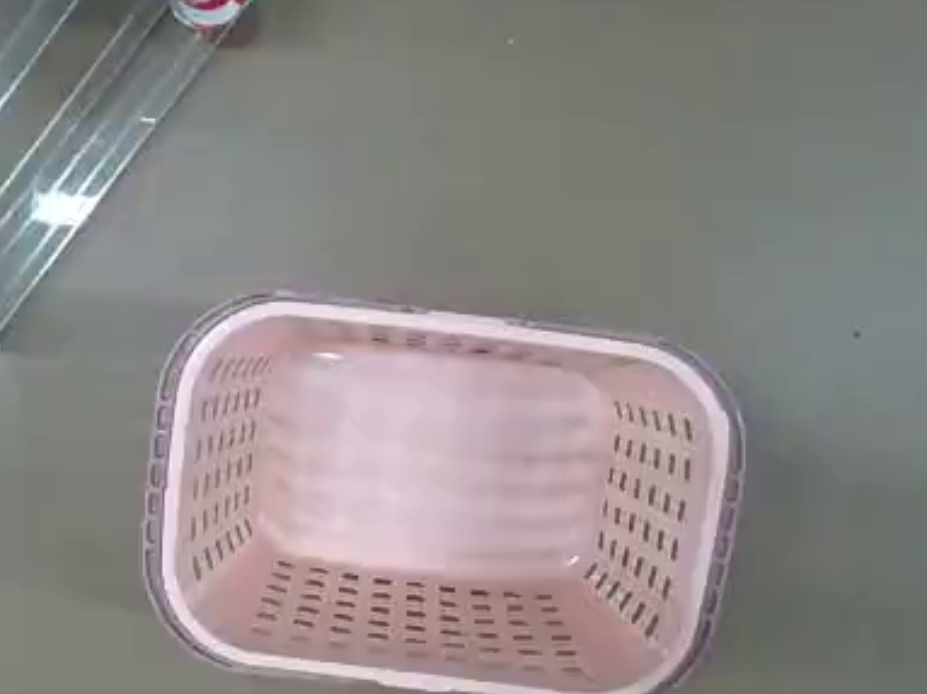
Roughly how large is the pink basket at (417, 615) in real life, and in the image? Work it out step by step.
Actual size ≈ 30.2 cm
Edge pixels: (148, 466), (731, 538)
Size in the image = √((731 - 148)² + (538 - 466)²) = 587 px
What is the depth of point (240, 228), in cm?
63.2
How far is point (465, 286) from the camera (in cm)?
63.5
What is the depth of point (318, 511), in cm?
65.6
